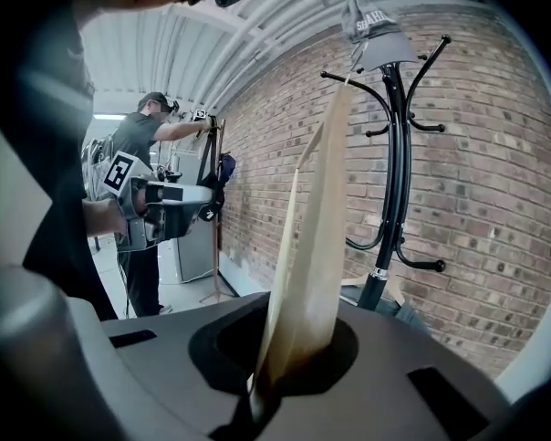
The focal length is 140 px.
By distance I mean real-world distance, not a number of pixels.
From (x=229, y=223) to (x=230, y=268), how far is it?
1.812ft

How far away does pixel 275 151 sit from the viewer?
958 millimetres

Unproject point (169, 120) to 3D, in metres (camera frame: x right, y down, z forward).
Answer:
(-2.406, -2.275, 2.272)

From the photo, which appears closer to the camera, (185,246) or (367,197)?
(367,197)

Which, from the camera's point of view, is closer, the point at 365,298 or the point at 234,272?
the point at 365,298

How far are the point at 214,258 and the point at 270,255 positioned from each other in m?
0.514

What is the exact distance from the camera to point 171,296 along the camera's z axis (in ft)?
3.906

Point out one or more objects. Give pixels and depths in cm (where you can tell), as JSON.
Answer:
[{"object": "black coat rack", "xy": [396, 173], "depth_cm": 24.3}, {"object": "grey cap", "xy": [373, 27]}]

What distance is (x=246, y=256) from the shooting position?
4.290 feet

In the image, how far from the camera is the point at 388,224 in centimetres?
26.3

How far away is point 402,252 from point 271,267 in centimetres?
86.0

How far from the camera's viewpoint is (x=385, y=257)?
26.8 cm

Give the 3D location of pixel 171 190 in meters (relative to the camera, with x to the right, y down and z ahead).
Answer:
(-0.155, -0.046, 0.177)

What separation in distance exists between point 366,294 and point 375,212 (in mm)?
375

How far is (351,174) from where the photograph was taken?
1.916 feet

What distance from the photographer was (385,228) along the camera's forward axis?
0.880ft

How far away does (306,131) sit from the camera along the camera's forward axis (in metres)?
0.754

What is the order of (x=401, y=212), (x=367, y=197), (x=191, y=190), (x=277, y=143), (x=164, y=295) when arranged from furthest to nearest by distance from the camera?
(x=164, y=295)
(x=277, y=143)
(x=367, y=197)
(x=401, y=212)
(x=191, y=190)
